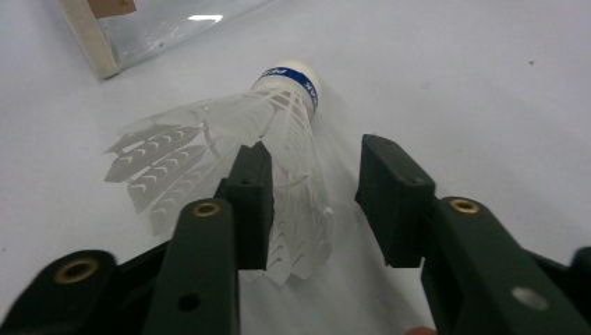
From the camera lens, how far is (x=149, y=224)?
112mm

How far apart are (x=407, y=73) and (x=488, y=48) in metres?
0.043

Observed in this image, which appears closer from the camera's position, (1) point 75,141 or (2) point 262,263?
(2) point 262,263

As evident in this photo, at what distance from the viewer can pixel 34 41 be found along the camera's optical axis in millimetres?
173

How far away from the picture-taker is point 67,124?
141 mm

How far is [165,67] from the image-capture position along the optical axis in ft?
0.507

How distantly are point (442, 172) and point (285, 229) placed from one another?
6.6cm

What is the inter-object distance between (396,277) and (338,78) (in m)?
0.090

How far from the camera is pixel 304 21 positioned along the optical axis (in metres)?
0.163

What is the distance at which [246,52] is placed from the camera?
15.5 cm

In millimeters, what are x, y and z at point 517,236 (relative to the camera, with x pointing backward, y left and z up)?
(-103, -76, -24)

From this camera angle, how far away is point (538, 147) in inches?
4.64

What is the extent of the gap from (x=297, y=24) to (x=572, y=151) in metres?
0.135

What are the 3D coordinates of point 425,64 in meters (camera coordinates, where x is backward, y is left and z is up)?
(-0.142, -0.062, 0.048)

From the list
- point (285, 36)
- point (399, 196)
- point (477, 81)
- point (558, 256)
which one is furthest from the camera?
point (285, 36)

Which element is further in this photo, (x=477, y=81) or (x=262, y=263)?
(x=477, y=81)

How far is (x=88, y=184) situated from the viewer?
0.125m

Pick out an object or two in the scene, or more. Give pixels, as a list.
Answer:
- white feathered shuttlecock [279,119]
